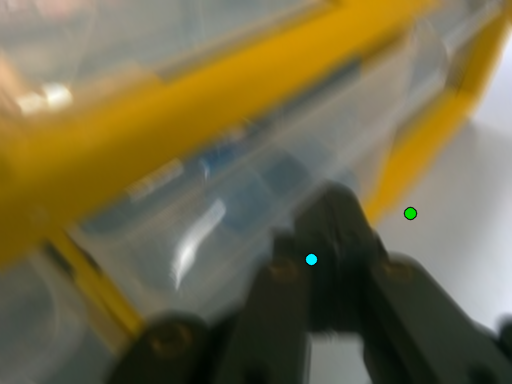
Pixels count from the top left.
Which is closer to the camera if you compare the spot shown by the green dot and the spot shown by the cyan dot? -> The spot shown by the cyan dot.
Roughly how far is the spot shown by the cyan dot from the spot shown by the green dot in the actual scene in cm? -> 13.3 centimeters.
